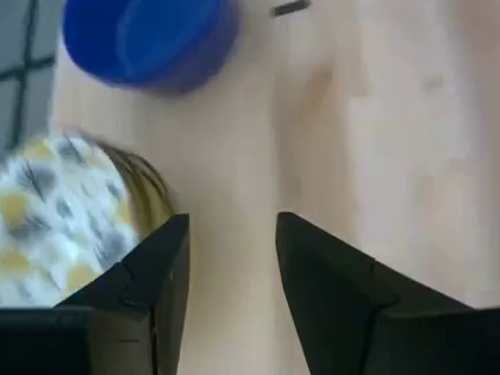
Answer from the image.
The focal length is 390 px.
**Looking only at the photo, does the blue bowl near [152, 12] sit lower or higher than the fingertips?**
The blue bowl near [152, 12] is higher in the photo.

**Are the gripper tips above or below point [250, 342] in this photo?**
In the photo, the gripper tips are above point [250, 342].

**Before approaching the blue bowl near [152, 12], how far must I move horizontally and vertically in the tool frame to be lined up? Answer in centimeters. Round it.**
Move 4 centimeters left and 6 centimeters up.

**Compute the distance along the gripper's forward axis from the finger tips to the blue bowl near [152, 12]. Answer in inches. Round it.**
Estimated 8 inches.

